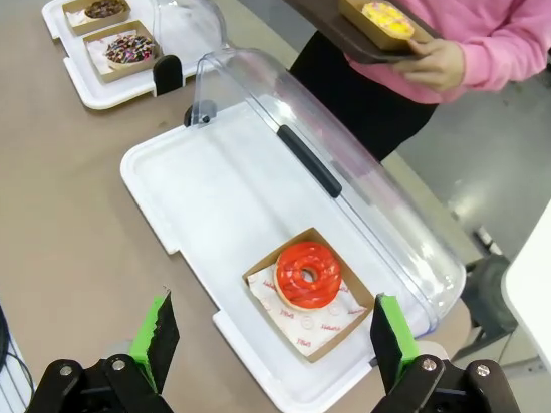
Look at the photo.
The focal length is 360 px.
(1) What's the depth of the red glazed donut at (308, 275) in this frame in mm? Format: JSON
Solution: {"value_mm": 479}
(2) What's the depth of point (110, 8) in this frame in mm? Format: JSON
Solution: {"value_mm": 681}
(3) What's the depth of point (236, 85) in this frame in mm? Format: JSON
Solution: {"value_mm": 410}
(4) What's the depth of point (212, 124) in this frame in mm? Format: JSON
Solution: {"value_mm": 588}
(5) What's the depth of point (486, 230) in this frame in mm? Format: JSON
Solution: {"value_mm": 1877}
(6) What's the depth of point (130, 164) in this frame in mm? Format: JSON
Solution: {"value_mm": 508}
